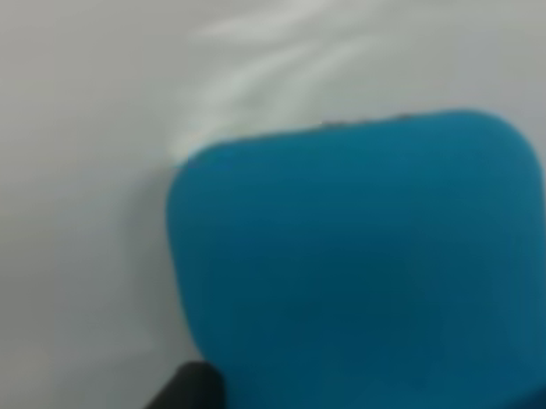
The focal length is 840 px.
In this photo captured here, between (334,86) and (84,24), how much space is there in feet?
0.155

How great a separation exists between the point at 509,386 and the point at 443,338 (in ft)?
0.035

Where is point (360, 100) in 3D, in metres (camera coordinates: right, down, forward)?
(0.016, -0.019, 0.158)

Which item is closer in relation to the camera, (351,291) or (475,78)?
(351,291)

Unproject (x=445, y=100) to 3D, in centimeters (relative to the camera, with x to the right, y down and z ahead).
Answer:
(3.2, -1.9, 15.7)

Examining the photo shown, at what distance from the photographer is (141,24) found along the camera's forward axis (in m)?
0.159

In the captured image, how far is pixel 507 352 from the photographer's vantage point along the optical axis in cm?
11.3

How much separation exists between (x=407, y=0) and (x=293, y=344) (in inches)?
2.90

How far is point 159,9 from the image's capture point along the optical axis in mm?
159

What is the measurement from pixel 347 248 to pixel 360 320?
0.010m

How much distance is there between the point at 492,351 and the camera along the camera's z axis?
0.372 feet

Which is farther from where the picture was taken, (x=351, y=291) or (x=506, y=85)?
(x=506, y=85)

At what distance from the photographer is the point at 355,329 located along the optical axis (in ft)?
0.379

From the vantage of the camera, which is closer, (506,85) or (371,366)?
(371,366)

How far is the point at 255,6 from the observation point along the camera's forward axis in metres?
0.159

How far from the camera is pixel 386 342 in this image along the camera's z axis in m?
0.115

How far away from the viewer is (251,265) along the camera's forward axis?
0.118 meters

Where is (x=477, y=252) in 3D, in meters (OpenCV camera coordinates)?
(0.028, 0.007, 0.115)

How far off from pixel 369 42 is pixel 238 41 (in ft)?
0.079

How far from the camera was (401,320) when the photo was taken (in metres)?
0.115
